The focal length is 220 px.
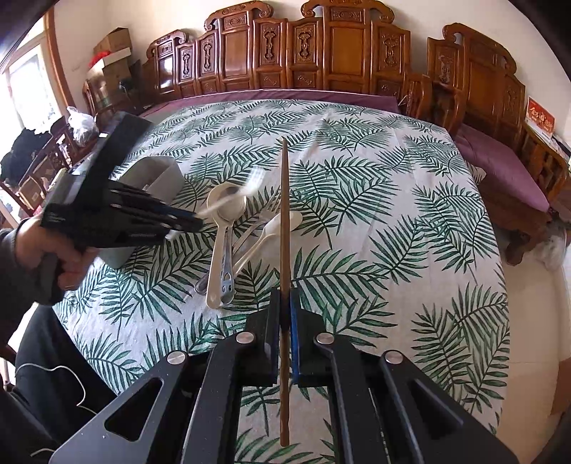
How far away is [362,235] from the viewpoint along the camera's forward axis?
0.259m

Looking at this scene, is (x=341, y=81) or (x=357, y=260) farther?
(x=341, y=81)

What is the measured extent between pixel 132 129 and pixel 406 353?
301mm

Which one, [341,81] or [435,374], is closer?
[435,374]

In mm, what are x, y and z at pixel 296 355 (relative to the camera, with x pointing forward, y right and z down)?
(73, 5, 42)

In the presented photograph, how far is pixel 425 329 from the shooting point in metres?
0.180

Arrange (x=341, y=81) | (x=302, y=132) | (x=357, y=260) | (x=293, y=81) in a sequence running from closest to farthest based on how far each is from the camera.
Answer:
(x=357, y=260) < (x=302, y=132) < (x=341, y=81) < (x=293, y=81)

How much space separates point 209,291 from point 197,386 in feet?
0.517

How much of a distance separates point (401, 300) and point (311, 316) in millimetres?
157

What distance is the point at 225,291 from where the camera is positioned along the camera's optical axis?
0.223 metres

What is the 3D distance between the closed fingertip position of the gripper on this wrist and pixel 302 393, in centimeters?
10.4

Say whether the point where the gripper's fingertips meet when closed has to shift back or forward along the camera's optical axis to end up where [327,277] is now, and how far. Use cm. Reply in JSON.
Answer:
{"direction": "forward", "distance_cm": 10.1}

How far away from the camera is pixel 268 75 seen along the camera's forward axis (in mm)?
1066

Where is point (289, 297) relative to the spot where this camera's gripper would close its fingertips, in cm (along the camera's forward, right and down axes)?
(-1.6, 0.2, -0.7)

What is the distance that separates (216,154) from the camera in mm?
413

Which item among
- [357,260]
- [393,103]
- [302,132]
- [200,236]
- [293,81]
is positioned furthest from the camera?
[293,81]

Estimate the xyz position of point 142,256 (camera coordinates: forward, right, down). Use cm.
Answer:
(26.9, -20.3, 2.3)

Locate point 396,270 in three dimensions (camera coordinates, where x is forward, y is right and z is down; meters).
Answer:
(0.226, 0.128, 0.034)

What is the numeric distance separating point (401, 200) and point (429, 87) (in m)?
0.529

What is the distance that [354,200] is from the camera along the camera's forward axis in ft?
0.976

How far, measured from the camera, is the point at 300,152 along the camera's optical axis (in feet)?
1.258

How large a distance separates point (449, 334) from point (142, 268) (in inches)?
15.21

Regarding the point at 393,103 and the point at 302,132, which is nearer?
the point at 302,132

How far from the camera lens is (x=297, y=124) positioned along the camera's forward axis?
0.468m

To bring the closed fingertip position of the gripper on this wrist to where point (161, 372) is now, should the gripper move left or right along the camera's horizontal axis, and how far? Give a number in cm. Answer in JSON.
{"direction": "left", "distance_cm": 4.3}

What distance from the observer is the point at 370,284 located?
0.220 metres
